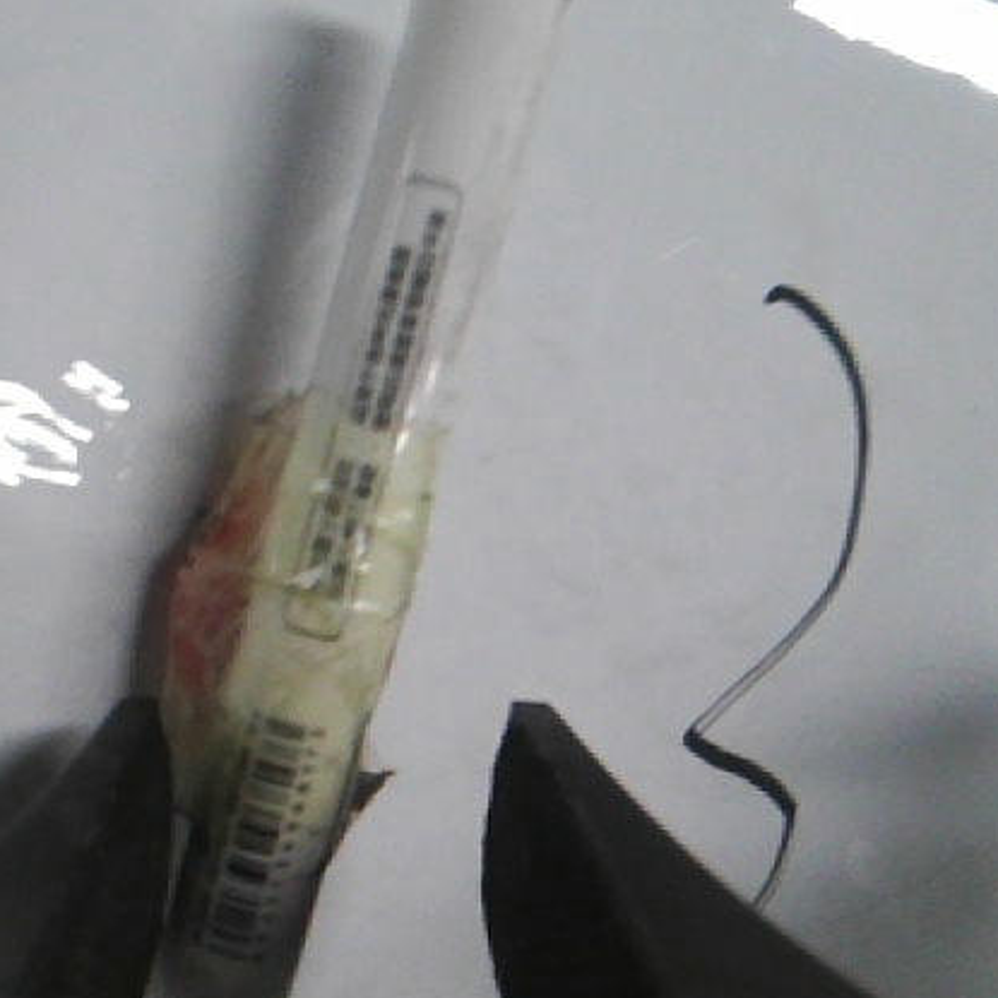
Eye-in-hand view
Determine the lateral and vertical displacement of the end effector required to align it with the marker located at (294, 585) in the tool frame. No need to be exact. Reply in plain English.
For a straight-on approach to the marker located at (294, 585), shift the end effector 0 cm to the left and 2 cm up.
the depth at the marker located at (294, 585)? No need to be exact. Reply in plain English.
Measured from the camera, the marker located at (294, 585) is 11 cm away.
